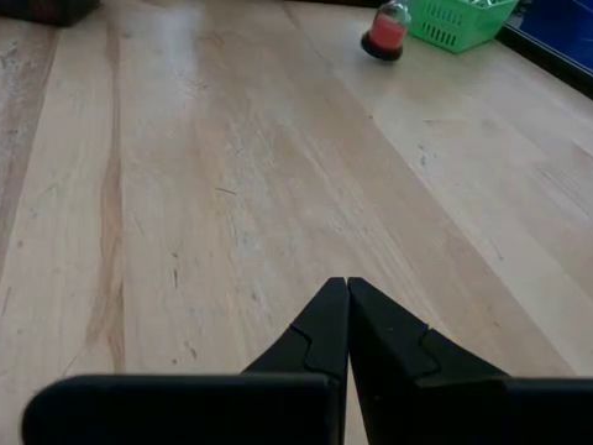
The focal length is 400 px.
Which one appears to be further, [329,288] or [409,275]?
[409,275]

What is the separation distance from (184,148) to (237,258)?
0.097m

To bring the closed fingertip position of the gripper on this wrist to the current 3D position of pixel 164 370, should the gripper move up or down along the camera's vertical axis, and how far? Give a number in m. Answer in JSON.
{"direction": "down", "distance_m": 0.036}

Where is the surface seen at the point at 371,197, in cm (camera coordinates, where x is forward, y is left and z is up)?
(25.1, -4.6, 1.6)

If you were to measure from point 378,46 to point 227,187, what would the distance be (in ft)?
0.885

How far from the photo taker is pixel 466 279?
21.2 cm

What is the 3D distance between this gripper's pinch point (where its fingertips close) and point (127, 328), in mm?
100

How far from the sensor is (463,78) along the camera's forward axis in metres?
0.429

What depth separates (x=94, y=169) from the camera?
0.231 m

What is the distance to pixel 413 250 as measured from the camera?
0.222 metres

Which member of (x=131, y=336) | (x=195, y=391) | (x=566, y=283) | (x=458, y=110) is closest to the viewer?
(x=195, y=391)

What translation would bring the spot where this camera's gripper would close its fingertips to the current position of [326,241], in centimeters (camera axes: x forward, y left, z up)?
(10.8, -0.3, 1.0)

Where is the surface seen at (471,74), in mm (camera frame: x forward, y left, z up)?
(443, -194, 163)

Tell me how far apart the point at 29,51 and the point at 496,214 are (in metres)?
0.368

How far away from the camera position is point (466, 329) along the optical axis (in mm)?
188

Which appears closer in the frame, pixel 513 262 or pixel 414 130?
pixel 513 262

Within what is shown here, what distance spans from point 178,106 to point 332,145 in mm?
114

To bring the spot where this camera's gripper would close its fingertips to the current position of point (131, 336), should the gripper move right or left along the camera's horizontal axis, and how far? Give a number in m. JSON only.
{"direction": "left", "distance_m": 0.079}

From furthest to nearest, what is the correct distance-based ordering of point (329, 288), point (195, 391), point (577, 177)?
1. point (577, 177)
2. point (329, 288)
3. point (195, 391)

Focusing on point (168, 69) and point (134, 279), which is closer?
point (134, 279)

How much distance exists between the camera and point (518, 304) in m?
0.205

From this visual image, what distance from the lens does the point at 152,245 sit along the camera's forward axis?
7.73 inches

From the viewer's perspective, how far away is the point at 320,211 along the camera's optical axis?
0.233 metres

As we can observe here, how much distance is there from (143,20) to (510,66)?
422 millimetres

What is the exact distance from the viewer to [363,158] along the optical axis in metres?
0.282

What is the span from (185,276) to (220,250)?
22mm

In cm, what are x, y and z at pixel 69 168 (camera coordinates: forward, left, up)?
(22.7, 12.6, 3.0)
